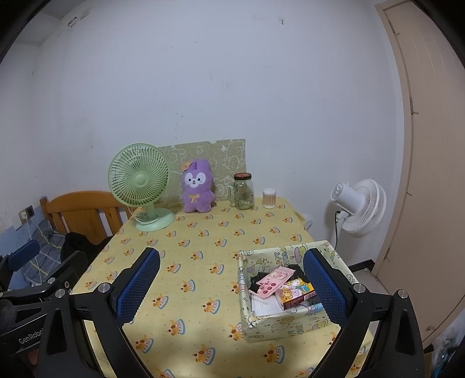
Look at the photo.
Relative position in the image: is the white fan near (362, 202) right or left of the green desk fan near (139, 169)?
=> right
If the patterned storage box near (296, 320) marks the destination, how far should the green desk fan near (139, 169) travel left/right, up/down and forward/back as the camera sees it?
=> right by 38.1 cm, then down by 26.9 cm, then back by 29.9 cm
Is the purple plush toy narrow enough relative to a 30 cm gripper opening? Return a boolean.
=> true
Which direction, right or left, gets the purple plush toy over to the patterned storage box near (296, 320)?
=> right
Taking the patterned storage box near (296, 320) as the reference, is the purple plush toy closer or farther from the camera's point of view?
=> farther
